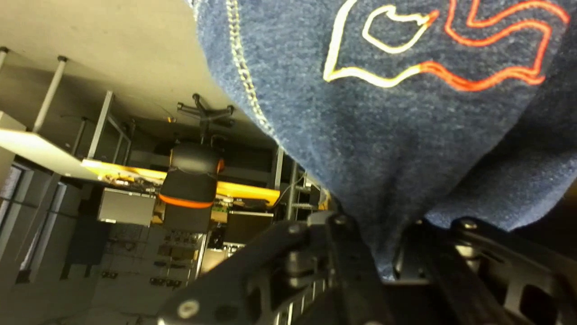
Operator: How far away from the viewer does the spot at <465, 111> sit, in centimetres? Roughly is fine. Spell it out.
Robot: eleven centimetres
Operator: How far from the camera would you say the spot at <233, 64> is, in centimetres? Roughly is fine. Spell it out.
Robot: thirteen centimetres
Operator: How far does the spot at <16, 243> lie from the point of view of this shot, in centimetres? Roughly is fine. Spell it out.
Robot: five hundred two centimetres
